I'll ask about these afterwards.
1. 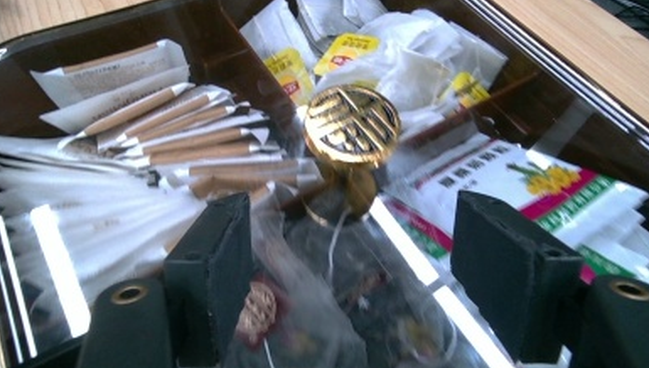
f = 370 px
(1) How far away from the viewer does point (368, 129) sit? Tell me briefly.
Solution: Point (368, 129) has a depth from the camera of 0.122 meters.
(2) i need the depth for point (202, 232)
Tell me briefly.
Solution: From the lens, point (202, 232) is about 0.077 meters away.
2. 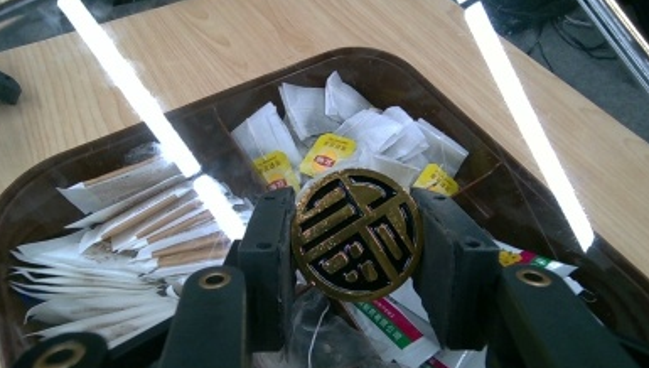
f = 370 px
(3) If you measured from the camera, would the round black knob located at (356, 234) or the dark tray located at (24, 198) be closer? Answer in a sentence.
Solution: In the depth comparison of the round black knob located at (356, 234) and the dark tray located at (24, 198), the closer one is the round black knob.
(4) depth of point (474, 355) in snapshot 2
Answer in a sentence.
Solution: Point (474, 355) in snapshot 2 lies at roughly 0.169 meters from the camera.
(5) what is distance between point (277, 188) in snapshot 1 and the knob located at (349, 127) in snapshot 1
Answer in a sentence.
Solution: Measured point to point, point (277, 188) in snapshot 1 and the knob located at (349, 127) in snapshot 1 are 0.039 meters apart.
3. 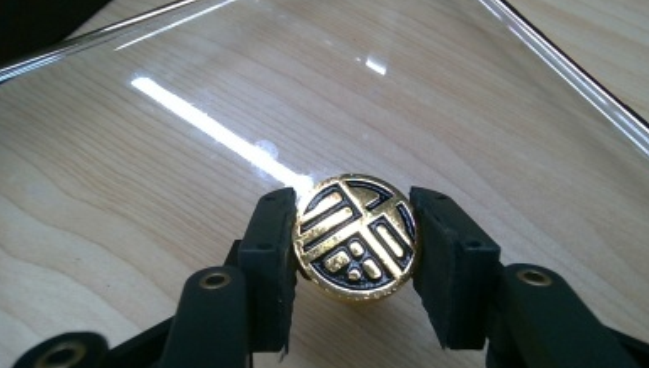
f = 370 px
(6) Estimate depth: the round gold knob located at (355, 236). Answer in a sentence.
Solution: The round gold knob located at (355, 236) has a depth from the camera of 0.088 meters.
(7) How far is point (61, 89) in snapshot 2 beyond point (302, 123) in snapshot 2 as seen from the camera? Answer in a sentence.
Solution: The additional distance from the camera to point (61, 89) in snapshot 2, beyond point (302, 123) in snapshot 2, is 0.067 meters.
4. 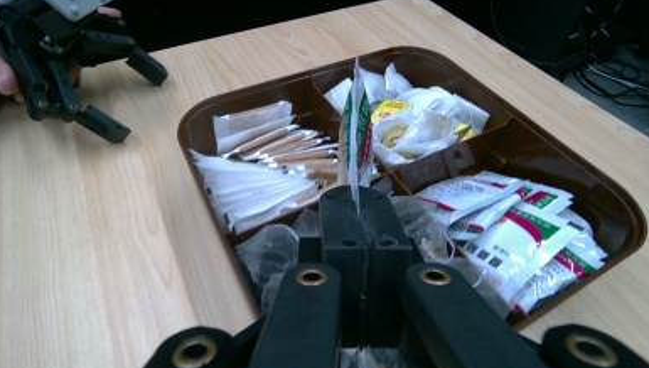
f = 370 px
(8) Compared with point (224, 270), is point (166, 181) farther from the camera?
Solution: Yes.
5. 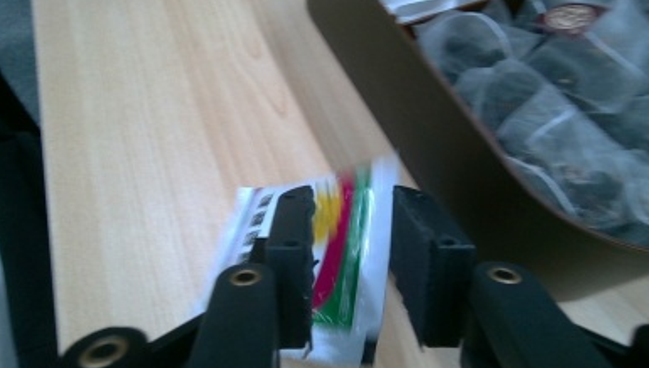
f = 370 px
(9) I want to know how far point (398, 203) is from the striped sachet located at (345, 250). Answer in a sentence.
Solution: The estimated distance from the striped sachet located at (345, 250) to point (398, 203) is 0.019 meters.
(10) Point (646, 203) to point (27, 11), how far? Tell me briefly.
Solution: Going straight from point (646, 203) to point (27, 11) covers 1.699 meters.
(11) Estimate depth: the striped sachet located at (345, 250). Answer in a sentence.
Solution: The striped sachet located at (345, 250) appears at a camera distance of 0.098 meters.
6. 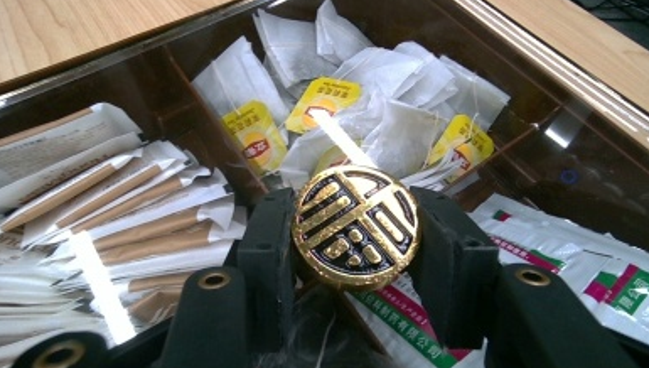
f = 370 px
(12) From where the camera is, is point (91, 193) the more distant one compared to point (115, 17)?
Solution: No.
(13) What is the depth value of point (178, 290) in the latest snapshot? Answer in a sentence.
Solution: Looking through the camera, point (178, 290) in the latest snapshot is about 0.113 meters away.
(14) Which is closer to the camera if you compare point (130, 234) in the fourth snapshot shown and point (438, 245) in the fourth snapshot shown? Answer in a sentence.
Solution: Looking at point (130, 234) in the fourth snapshot shown and point (438, 245) in the fourth snapshot shown, the camera sits closer to point (438, 245) in the fourth snapshot shown.
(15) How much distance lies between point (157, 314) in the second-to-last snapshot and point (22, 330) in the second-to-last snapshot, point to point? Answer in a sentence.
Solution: The segment joining point (157, 314) in the second-to-last snapshot and point (22, 330) in the second-to-last snapshot has a length of 0.089 meters.
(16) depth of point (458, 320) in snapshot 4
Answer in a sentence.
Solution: The camera sees point (458, 320) in snapshot 4 at a depth of 0.059 meters.
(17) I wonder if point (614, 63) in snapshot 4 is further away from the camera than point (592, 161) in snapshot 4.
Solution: Yes.
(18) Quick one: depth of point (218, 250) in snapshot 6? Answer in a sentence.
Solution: From the lens, point (218, 250) in snapshot 6 is about 0.125 meters away.
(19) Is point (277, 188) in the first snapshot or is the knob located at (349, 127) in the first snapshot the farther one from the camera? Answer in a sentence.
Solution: Of the two, point (277, 188) in the first snapshot and the knob located at (349, 127) in the first snapshot, the farther is point (277, 188) in the first snapshot.
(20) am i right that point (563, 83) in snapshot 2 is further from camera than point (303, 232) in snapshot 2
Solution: Yes.
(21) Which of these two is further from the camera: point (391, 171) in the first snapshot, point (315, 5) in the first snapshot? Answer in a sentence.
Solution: Comparing how far point (391, 171) in the first snapshot and point (315, 5) in the first snapshot are from the camera, the farther is point (315, 5) in the first snapshot.
